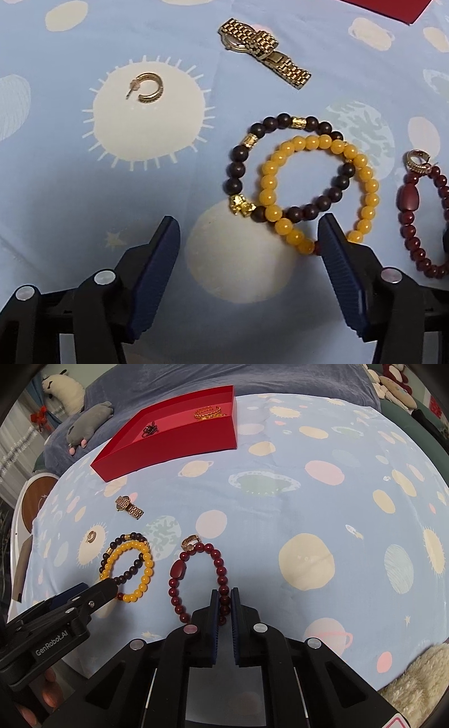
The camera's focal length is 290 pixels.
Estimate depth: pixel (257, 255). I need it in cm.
Roughly 13.0cm.
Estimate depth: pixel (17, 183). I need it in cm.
Roughly 12.5cm.
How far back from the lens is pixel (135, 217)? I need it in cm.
Roughly 12.9cm.
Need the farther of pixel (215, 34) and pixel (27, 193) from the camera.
Pixel (215, 34).
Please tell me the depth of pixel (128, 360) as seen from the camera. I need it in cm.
Roughly 10.8cm.
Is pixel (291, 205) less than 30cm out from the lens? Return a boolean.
True
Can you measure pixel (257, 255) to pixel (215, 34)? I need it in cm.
Roughly 13.1cm.
